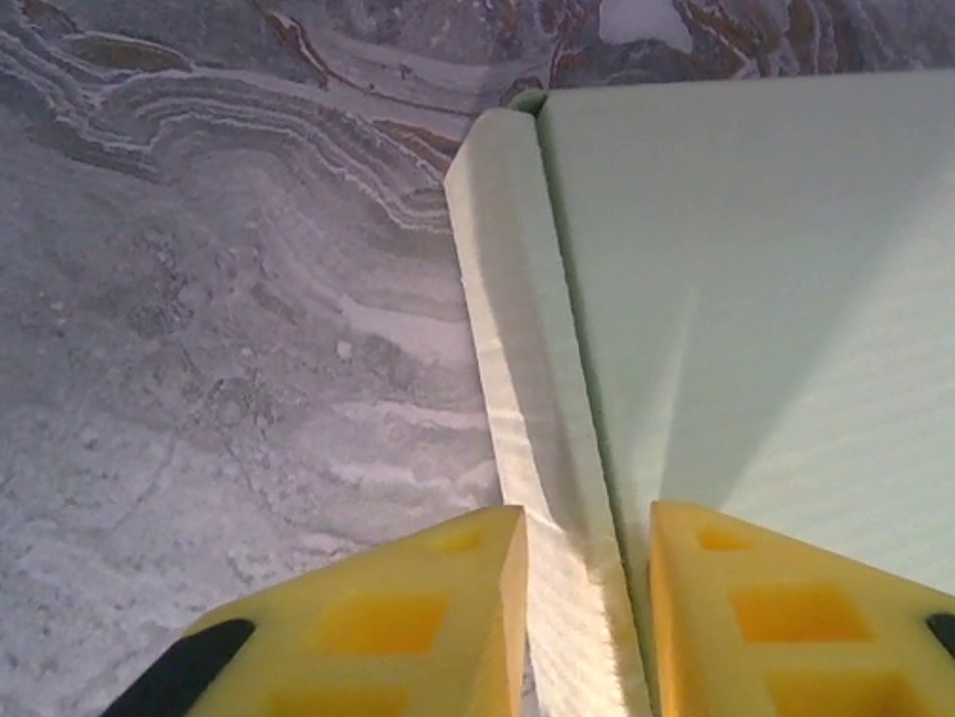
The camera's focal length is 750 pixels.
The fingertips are four centimetres off the work surface.
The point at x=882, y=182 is four centimetres above the work surface.
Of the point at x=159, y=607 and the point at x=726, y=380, the point at x=159, y=607 is lower.
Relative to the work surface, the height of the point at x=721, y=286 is four centimetres.
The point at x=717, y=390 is four centimetres above the work surface.
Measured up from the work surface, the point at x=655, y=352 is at four centimetres.
